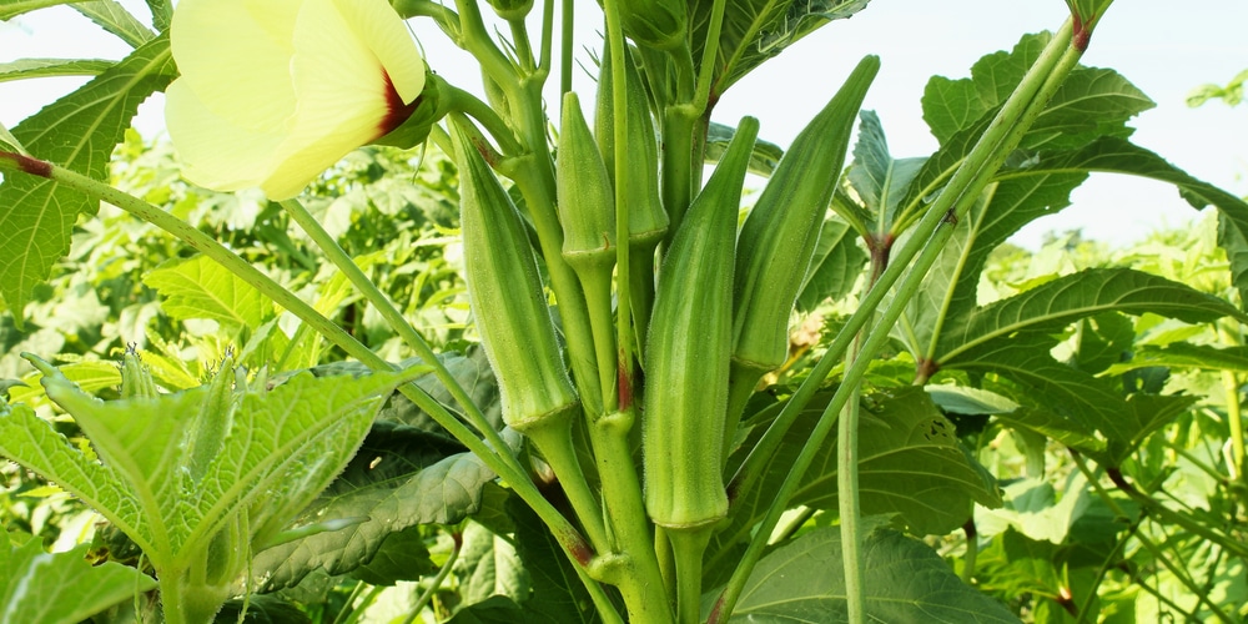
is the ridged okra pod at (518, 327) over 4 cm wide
no
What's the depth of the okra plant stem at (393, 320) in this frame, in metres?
0.464 m
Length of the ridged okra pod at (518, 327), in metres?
0.145 m
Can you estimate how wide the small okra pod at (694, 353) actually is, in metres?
0.025 m
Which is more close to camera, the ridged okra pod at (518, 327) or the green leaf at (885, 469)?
the ridged okra pod
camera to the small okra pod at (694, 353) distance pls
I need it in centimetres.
45.5 cm
